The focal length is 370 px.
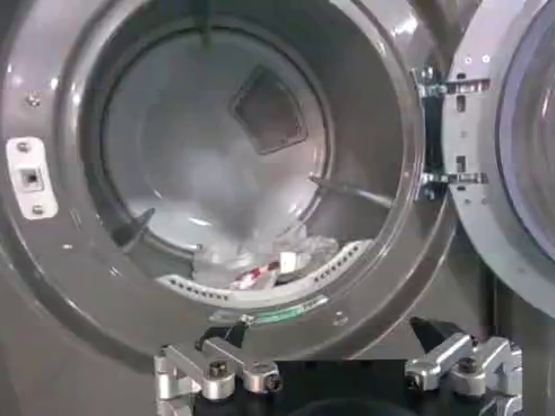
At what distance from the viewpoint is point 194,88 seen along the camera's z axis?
0.847 feet

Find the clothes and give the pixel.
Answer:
[257,262]

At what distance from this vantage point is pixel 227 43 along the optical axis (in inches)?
9.84

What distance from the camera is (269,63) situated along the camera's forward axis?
0.253 meters

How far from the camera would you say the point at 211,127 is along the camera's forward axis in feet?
0.866

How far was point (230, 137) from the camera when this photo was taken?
0.265 meters

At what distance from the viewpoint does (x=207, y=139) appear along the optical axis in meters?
0.265
